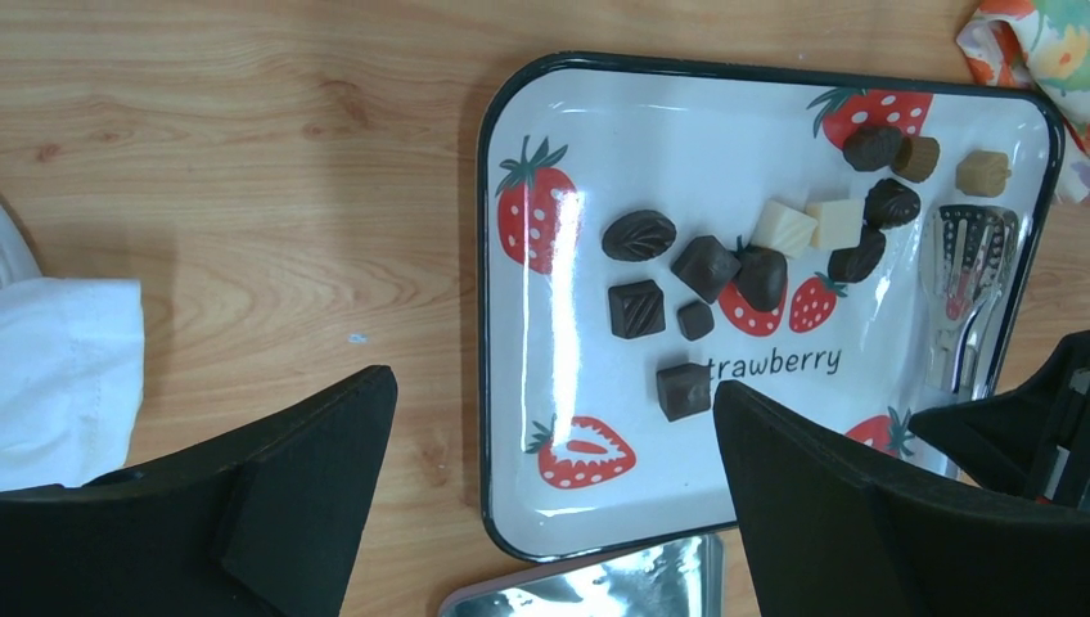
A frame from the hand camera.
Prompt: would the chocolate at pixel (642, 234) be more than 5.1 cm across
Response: no

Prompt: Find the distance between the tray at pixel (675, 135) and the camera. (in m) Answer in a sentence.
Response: The tray at pixel (675, 135) is at a depth of 0.27 m.

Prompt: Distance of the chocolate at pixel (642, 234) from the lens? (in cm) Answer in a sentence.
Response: The estimated depth of the chocolate at pixel (642, 234) from the camera is 27 cm.

